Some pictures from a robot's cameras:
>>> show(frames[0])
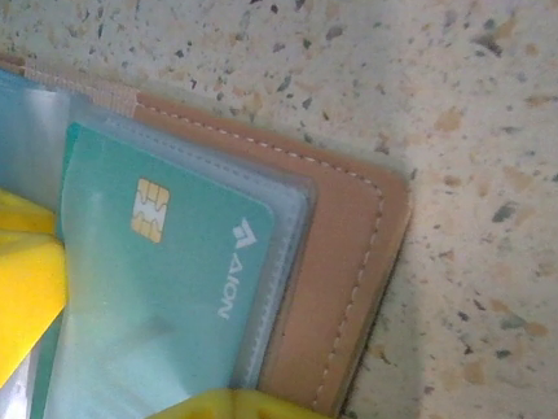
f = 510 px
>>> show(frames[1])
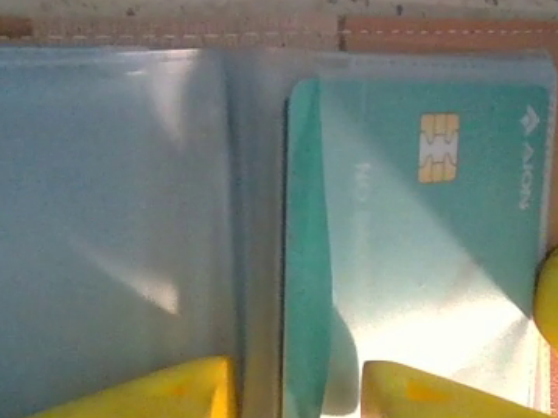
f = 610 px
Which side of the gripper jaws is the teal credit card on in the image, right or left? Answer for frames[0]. Left
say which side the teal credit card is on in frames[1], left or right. Right
